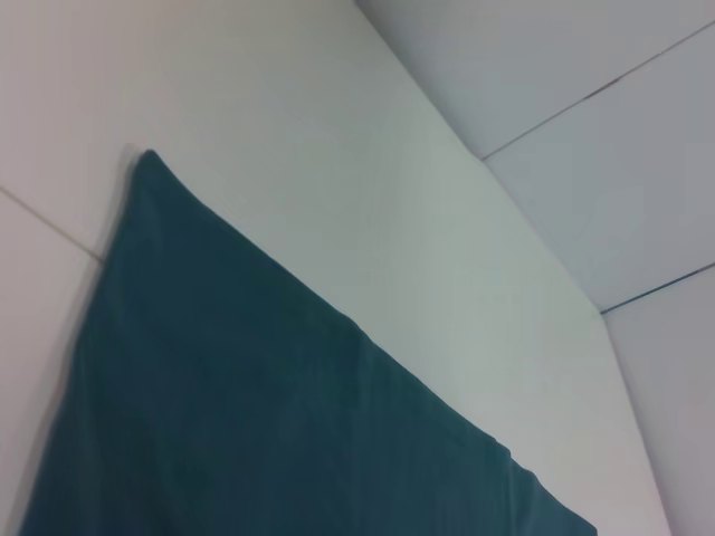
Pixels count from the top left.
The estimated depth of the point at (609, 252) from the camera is 105.7 cm.
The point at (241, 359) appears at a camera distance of 34.1 cm.
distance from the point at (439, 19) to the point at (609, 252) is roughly 47.1 cm
